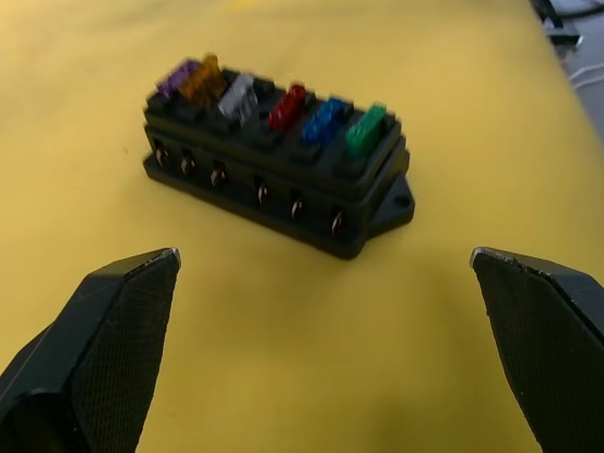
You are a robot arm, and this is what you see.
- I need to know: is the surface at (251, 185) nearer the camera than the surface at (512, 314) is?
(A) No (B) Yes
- (A) No
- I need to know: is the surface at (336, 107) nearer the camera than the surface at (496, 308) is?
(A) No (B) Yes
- (A) No
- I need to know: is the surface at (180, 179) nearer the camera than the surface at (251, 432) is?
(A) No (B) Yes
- (A) No
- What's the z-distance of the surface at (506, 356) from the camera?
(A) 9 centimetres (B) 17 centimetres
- (A) 9 centimetres
